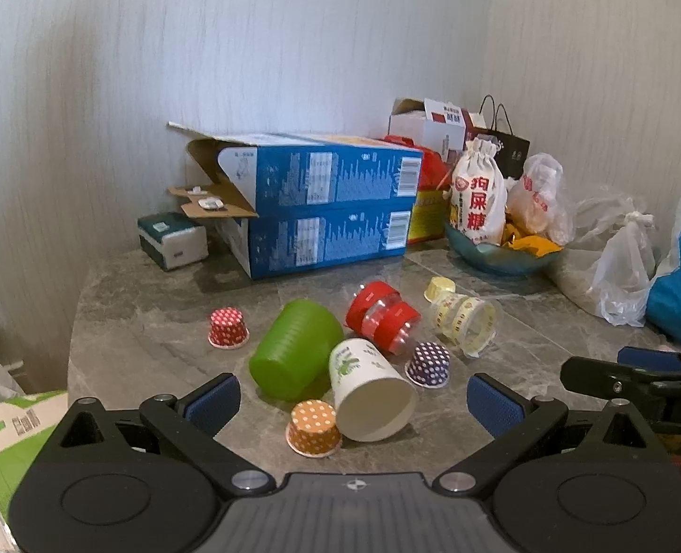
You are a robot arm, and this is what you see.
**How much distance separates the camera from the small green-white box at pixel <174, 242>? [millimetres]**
approx. 537 millimetres

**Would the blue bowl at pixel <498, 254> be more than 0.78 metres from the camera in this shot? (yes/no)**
no

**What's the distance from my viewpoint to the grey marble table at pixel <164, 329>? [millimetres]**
approx. 408 millimetres

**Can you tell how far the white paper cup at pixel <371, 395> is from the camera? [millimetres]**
approx. 270 millimetres

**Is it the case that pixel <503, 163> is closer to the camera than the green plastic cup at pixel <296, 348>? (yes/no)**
no

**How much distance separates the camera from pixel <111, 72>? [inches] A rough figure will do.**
approx. 18 inches

